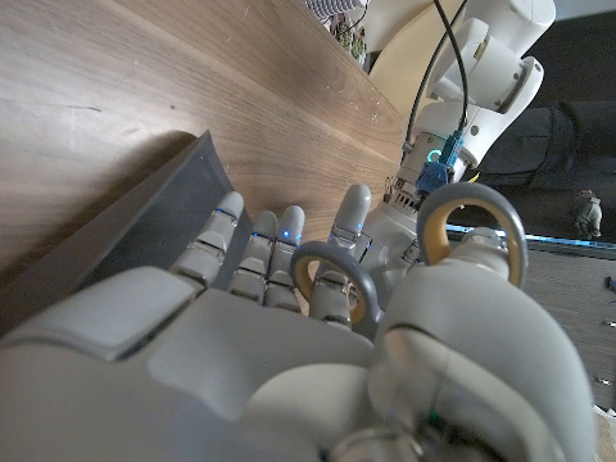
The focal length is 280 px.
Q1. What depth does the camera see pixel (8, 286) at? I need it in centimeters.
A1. about 15.7 cm

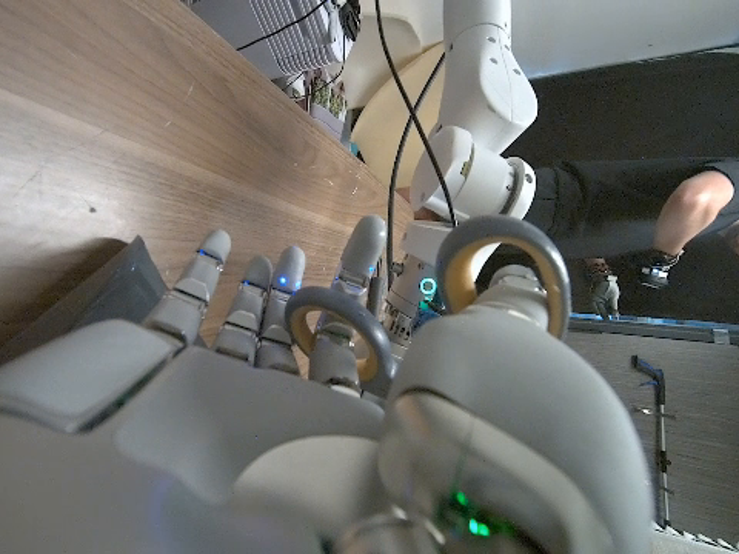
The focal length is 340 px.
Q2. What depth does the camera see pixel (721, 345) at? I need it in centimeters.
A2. about 164.2 cm

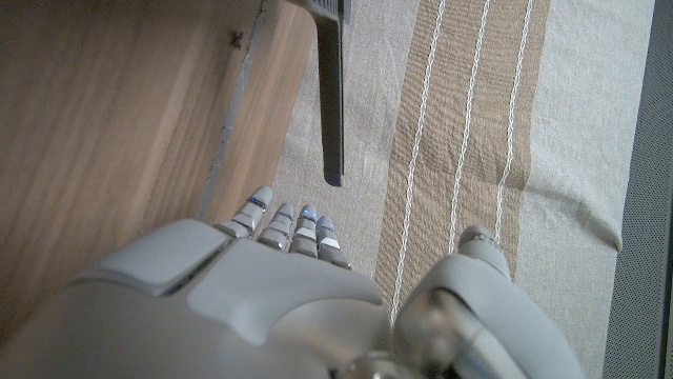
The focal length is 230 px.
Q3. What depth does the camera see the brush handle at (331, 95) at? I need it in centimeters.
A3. about 18.4 cm

